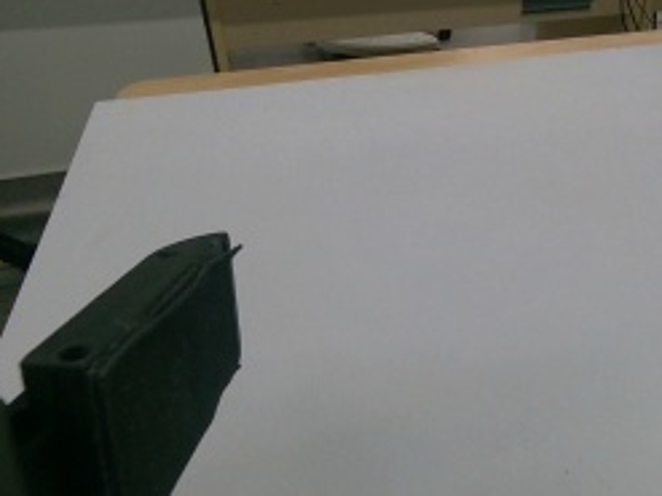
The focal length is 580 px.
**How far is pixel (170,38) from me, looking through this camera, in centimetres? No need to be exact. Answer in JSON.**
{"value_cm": 139}

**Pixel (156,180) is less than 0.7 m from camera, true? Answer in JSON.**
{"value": true}

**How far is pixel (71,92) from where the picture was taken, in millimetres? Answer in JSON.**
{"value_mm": 1420}

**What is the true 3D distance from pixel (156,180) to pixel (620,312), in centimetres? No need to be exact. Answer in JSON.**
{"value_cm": 24}

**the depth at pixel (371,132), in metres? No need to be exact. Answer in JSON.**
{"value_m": 0.36}

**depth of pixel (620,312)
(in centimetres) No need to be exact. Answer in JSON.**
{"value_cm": 22}

